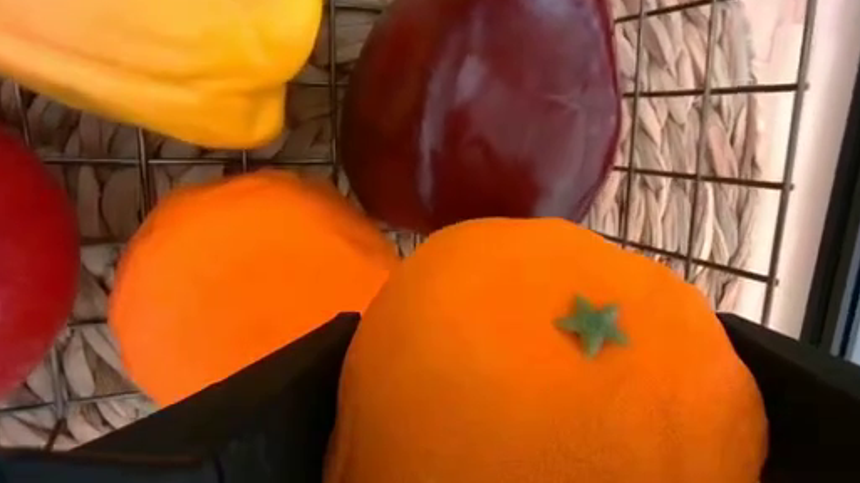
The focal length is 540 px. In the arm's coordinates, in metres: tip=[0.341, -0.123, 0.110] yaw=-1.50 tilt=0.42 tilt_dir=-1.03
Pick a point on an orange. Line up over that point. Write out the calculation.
Orange: at (537, 379)
Spot straight below the gripper: (543, 331)
Error right in the image ≈ -0.018 m
Error up in the image ≈ 0.006 m, ignoring height (the point only appears below the landing spot because of the viewpoint)
Image right, in the arm's axes = (cos(yaw), sin(yaw)) = (cos(-1.50), sin(-1.50)) = (0.071, -0.997)
Image up, in the arm's axes = (-sin(yaw), cos(yaw)) = (0.997, 0.071)
Move = error right × image right + error up × image up = -0.018 × (0.071, -0.997) + 0.006 × (0.997, 0.071) = (0.005, 0.018) m
New position = tip + move = (0.341, -0.123) + (0.005, 0.018) = (0.346, -0.105) m
Length of the move = √(0.005² + 0.018²) = 0.019 m
Lined up before moving (within 0.02 m)? 0.019 < 0.02, so yes
